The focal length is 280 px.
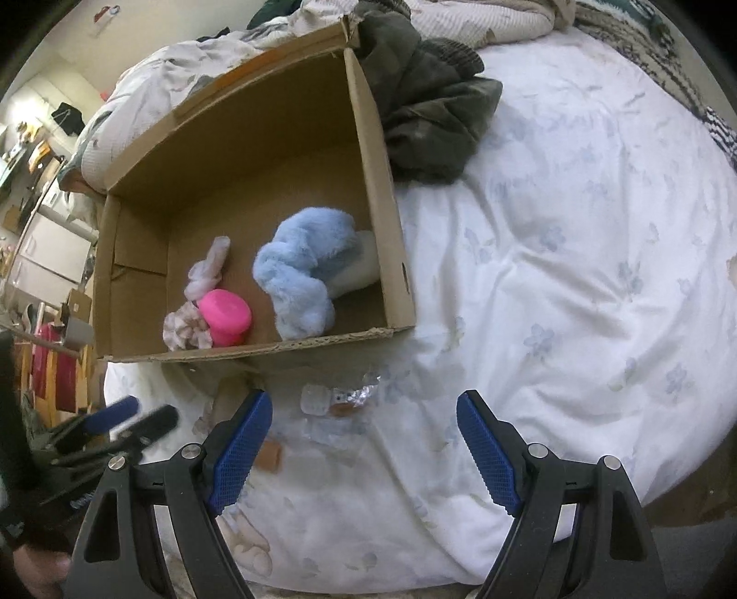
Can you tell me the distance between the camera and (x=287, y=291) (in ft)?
0.50

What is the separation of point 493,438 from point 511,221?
0.18 m

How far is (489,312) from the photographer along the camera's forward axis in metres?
0.18

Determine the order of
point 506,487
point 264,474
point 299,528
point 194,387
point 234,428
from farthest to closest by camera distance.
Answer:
point 194,387 > point 264,474 > point 299,528 > point 234,428 > point 506,487

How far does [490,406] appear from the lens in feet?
0.54

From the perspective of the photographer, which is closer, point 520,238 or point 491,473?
point 491,473

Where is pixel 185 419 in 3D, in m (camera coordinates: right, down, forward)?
(-0.179, 0.099, 0.226)

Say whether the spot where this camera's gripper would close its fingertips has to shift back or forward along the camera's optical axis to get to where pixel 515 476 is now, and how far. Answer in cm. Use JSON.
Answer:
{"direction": "back", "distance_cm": 6.8}

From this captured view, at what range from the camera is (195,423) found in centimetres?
21.9

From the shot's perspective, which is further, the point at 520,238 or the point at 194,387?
the point at 194,387

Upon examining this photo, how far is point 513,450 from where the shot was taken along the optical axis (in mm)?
71

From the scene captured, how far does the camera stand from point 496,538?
0.13 metres

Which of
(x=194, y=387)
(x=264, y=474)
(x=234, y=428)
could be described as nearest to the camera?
(x=234, y=428)

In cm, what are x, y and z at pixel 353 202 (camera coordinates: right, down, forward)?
(-1.0, -9.6, 21.9)

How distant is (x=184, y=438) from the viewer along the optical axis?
0.22 metres

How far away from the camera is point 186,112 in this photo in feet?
0.87

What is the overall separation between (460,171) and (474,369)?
174 mm

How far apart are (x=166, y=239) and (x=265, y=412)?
302 millimetres

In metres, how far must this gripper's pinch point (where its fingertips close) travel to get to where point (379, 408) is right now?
0.06

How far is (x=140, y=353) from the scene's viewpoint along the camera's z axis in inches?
9.10

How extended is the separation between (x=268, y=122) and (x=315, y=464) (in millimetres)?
270

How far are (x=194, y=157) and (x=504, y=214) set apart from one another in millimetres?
279

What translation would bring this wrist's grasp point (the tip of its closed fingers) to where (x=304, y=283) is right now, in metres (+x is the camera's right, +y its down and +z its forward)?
(-0.036, -0.057, 0.028)

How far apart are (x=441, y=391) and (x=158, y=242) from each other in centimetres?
34.4

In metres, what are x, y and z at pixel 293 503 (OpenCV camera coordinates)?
(-0.056, 0.141, 0.179)

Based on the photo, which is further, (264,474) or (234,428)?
(264,474)

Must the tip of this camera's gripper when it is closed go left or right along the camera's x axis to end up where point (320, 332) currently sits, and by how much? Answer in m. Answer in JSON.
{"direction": "left", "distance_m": 0.029}
